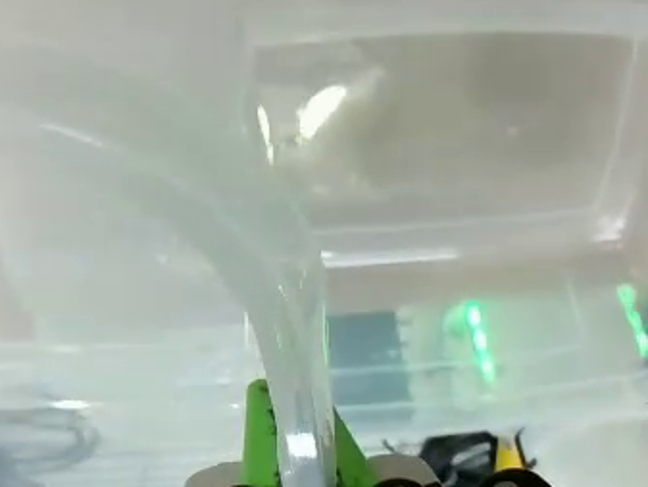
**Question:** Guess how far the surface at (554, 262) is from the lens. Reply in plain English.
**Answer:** About 15.7 inches.

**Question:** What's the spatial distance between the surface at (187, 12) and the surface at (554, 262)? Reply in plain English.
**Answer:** approx 10.0 inches

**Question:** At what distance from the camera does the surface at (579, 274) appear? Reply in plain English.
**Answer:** Looks like 15.9 inches.

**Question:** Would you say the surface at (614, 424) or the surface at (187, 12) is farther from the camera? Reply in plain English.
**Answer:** I'd go with the surface at (614, 424).

